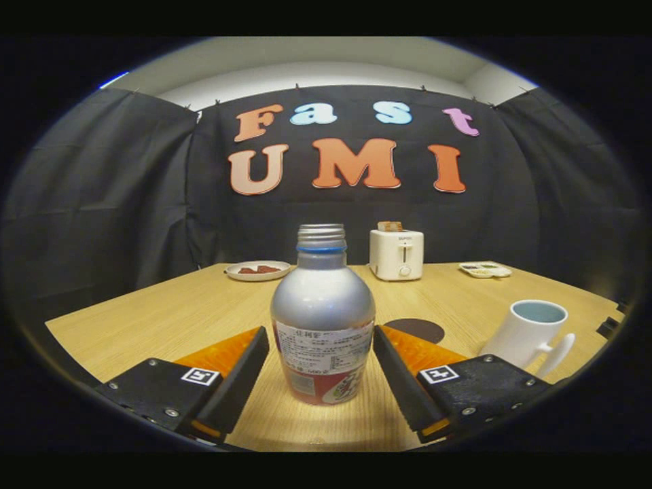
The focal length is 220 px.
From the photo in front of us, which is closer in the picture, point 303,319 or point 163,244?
point 303,319

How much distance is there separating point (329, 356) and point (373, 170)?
0.838m

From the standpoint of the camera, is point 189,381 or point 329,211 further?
point 329,211

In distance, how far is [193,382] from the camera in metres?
0.061

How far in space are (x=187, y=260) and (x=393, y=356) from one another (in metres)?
1.101

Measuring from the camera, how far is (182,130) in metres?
0.820

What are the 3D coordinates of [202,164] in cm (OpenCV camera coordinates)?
(-60.5, -46.4, 91.6)

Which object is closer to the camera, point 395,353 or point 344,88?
point 395,353

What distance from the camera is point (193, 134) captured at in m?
0.897

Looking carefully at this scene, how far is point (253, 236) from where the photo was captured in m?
0.964

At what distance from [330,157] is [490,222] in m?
0.769

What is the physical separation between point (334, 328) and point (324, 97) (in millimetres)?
1051

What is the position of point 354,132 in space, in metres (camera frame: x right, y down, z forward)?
(0.122, -0.528, 0.806)

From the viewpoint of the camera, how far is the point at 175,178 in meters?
0.852

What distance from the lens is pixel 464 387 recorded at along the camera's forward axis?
0.056m

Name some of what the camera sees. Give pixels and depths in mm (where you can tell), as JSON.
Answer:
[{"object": "white toaster", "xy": [396, 254], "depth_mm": 548}, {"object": "dark round coaster", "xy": [417, 329], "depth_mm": 291}, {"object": "plate", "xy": [258, 270]}, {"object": "small white tray", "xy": [485, 269]}, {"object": "white cup", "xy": [527, 334]}, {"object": "wooden table", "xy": [145, 319], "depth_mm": 294}]

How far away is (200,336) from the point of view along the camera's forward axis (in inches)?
10.53

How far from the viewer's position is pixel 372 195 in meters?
0.848
